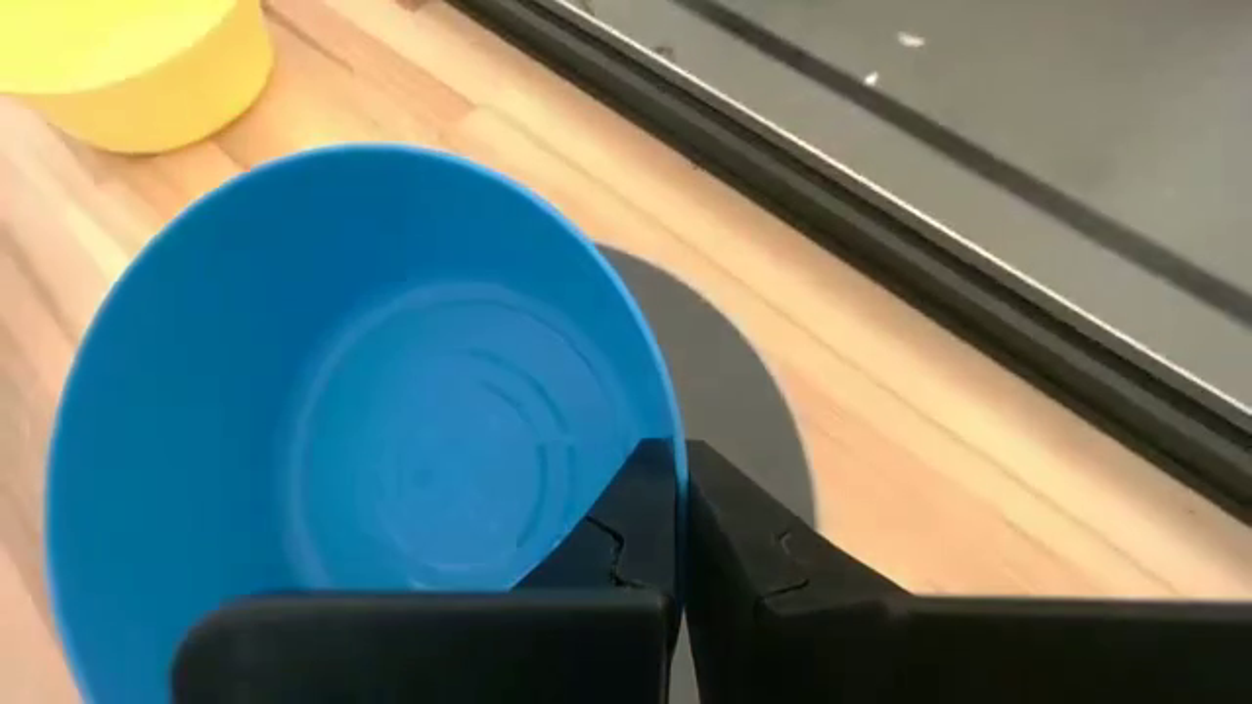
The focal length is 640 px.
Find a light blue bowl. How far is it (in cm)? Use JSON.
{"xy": [366, 397], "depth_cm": 14.4}
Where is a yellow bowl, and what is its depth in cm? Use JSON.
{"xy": [141, 71], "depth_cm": 24.1}
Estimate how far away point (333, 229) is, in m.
0.13
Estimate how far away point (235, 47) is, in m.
0.27
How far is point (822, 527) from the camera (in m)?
0.20
